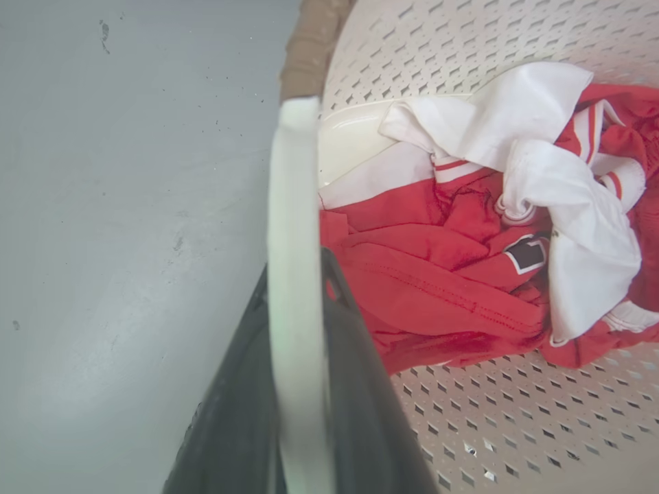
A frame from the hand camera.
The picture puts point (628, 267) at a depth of 8.6 inches.
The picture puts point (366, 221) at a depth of 9.6 inches.
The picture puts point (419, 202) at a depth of 9.4 inches.
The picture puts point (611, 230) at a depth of 8.2 inches.
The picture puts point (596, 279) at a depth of 8.5 inches.
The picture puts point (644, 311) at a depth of 8.8 inches.
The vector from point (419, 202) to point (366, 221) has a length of 1.5 inches.
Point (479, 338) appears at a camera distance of 8.8 inches.
